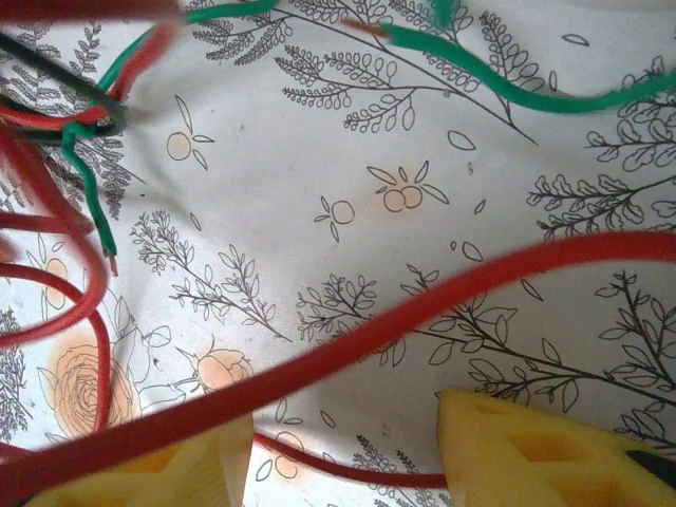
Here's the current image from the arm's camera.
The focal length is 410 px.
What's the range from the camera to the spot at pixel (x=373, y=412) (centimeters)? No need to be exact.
approx. 10 centimeters

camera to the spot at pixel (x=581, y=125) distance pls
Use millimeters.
approx. 78 millimeters

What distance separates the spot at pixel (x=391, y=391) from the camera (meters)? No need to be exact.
approx. 0.10 meters

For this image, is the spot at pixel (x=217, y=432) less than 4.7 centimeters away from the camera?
no

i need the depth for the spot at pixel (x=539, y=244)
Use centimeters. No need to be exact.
approx. 8 centimeters

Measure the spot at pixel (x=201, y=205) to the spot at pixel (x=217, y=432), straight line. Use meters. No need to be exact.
approx. 0.06 meters

